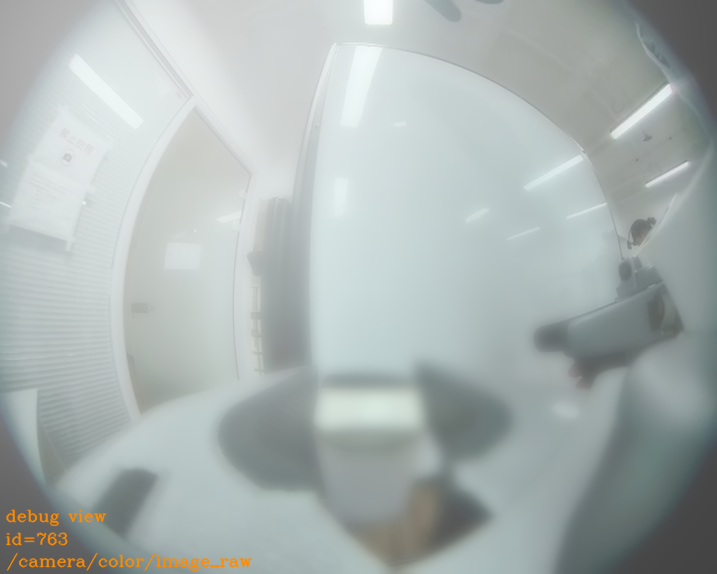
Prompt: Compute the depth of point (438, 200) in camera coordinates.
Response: 0.159 metres.

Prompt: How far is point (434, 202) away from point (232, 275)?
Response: 1.584 metres.

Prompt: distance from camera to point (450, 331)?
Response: 0.148 metres.

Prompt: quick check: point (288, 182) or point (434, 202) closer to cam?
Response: Point (434, 202).

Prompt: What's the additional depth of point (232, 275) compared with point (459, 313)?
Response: 1.085 metres.

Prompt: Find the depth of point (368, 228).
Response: 0.150 metres.

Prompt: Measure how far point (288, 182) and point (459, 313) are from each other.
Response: 1.864 metres.

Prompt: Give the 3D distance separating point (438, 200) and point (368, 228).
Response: 0.086 metres.

